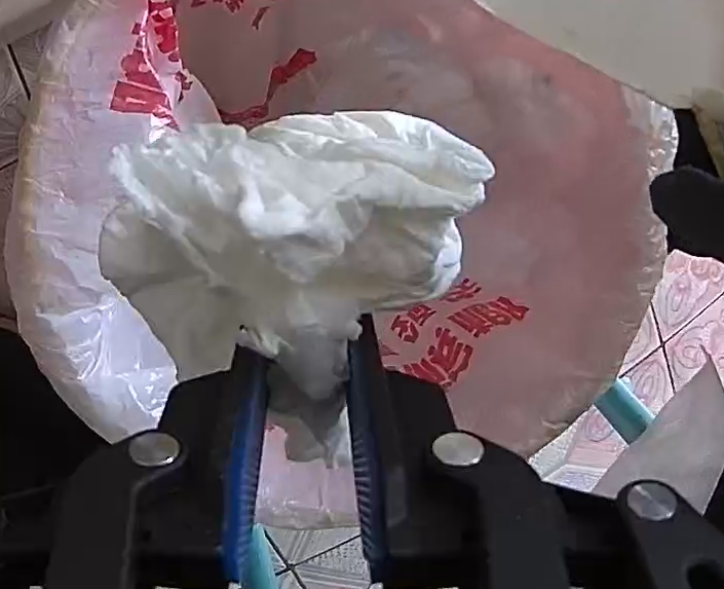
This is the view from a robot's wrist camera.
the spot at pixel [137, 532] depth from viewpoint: 2.7 in
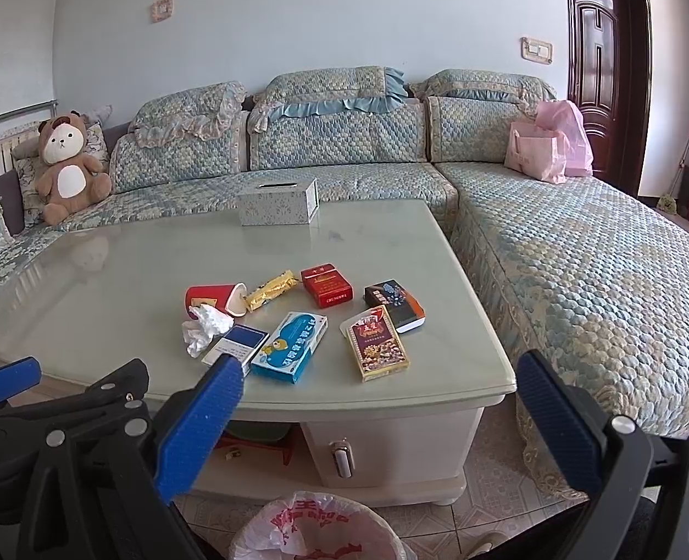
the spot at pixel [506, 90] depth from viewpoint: 58.8 in
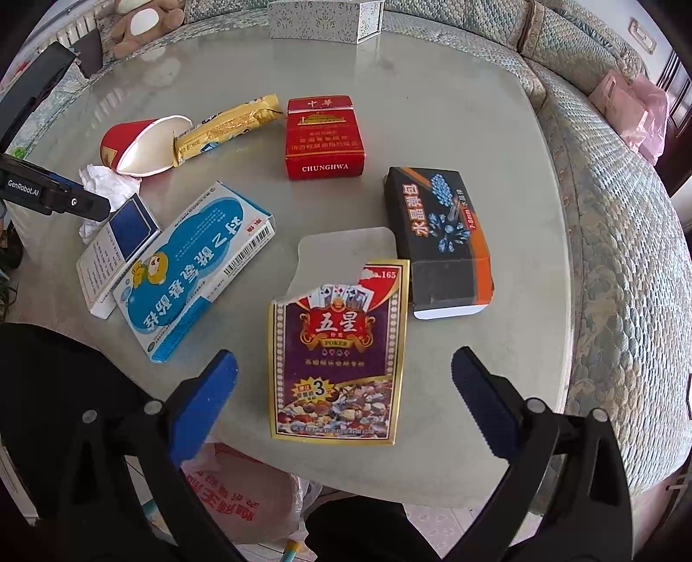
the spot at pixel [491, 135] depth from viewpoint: 9.1 in
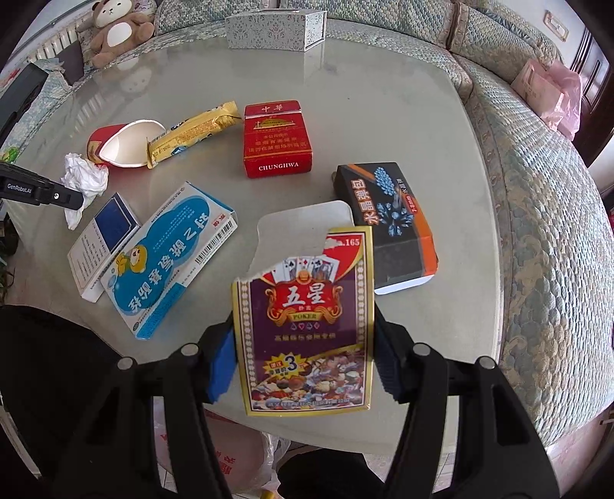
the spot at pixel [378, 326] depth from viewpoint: 3.6 in
